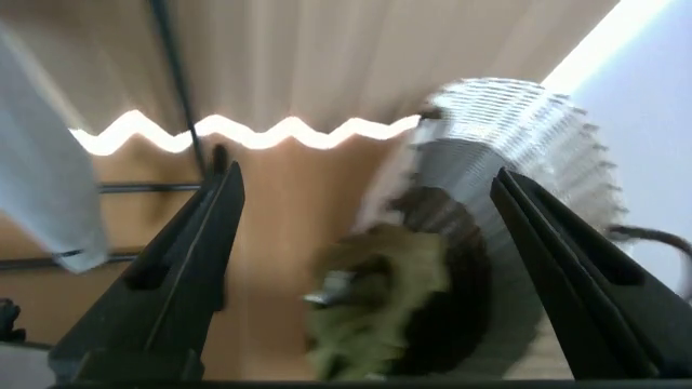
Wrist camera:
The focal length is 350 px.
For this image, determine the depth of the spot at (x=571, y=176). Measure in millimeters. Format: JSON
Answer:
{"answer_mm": 544}
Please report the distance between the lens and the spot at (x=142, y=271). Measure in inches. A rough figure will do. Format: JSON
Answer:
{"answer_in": 4}
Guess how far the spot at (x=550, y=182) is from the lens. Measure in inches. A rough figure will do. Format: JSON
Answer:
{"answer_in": 23}
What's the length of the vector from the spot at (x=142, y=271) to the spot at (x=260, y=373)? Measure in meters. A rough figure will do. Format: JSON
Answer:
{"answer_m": 0.68}
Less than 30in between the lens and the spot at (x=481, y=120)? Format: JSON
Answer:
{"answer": true}
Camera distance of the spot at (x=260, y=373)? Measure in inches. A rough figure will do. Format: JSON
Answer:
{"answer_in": 27}
